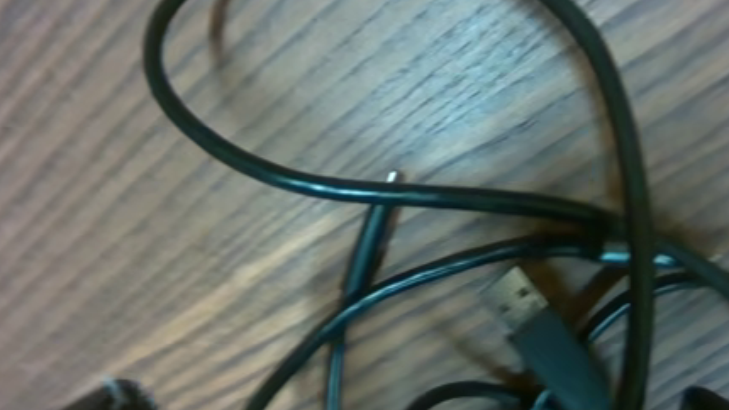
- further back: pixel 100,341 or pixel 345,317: Pixel 100,341
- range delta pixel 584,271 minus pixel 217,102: -27 millimeters
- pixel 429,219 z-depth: 154 millimeters
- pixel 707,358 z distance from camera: 136 millimeters
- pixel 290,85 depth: 163 millimeters
